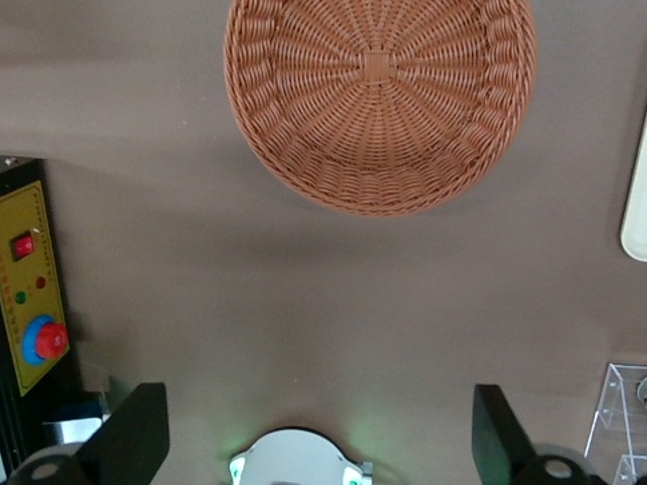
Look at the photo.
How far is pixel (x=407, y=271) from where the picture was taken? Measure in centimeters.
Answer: 61.7 centimeters
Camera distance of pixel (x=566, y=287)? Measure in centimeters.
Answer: 59.9 centimeters
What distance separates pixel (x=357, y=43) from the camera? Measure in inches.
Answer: 20.1 inches
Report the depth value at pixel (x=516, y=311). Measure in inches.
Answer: 24.4 inches
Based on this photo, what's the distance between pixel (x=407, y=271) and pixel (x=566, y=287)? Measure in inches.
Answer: 7.5 inches
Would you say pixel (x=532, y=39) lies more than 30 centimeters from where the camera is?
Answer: yes
